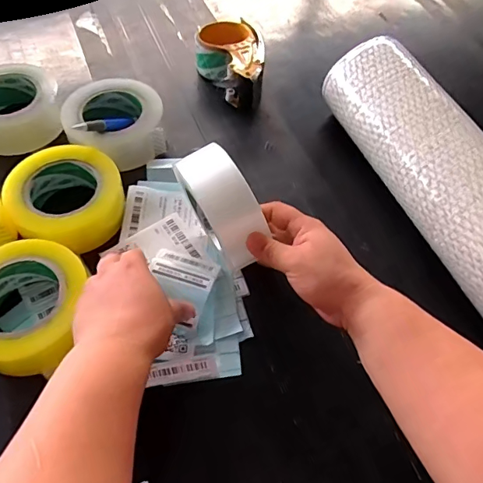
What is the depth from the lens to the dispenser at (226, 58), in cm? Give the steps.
Edges: (241, 17), (242, 110)
Physical size across the line of sight ≈ 13.4 cm
Size in pixels = √((242 - 241)² + (110 - 17)²) = 93 px
Focal length ≈ 450 px
Depth = focal length · physical size / size in pixels = 450 · 13.4 / 93 = 64.8 cm
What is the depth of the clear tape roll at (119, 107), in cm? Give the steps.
Edges: (60, 115), (163, 115)
Physical size across the line of sight ≈ 13.0 cm
Size in pixels = 163 - 60 = 103 px
Depth = focal length · physical size / size in pixels = 450 · 13.0 / 103 = 56.8 cm
